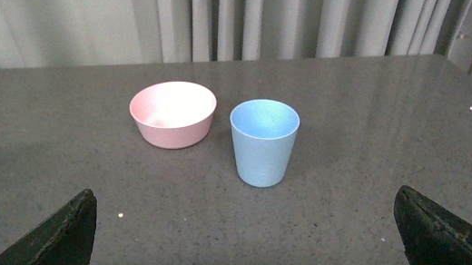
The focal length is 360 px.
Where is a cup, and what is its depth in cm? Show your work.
Position in the image: (265, 125)
Endpoints: (262, 99), (273, 185)
Apparent span = √((273 - 262)² + (185 - 99)²) = 87 px
Actual span ≈ 10.3 cm
Distance from the camera = focal length × actual span / apparent span = 360 × 10.3 / 87 = 42.6 cm
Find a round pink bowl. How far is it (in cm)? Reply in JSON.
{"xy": [172, 112], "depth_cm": 56.1}
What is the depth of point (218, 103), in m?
0.598
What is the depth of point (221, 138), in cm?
51.4
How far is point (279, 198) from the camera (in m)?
0.416
